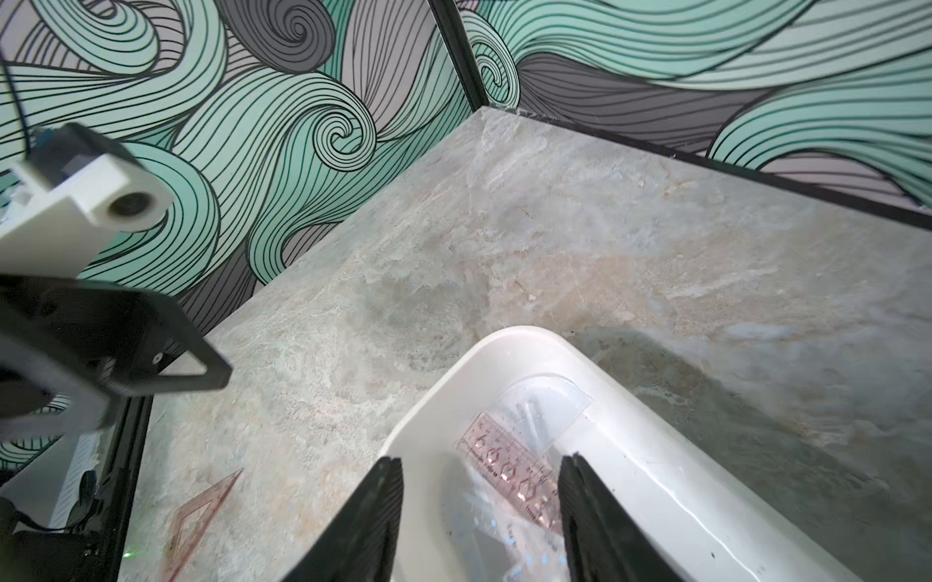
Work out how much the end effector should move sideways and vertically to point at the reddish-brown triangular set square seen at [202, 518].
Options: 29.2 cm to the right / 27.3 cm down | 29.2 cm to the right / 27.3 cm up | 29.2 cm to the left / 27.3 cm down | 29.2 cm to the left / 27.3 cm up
29.2 cm to the left / 27.3 cm down
